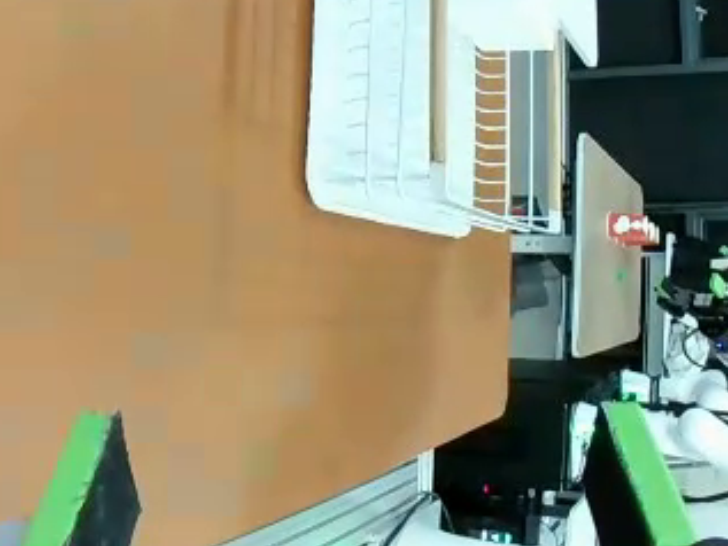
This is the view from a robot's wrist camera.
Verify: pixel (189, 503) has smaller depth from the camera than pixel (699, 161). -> yes
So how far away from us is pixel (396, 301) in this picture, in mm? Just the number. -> 923
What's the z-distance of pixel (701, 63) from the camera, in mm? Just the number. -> 4878
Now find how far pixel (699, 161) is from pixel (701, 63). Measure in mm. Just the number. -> 634
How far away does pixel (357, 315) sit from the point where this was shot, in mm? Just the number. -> 831
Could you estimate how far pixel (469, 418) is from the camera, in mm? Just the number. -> 1155
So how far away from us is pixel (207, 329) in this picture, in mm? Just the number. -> 616
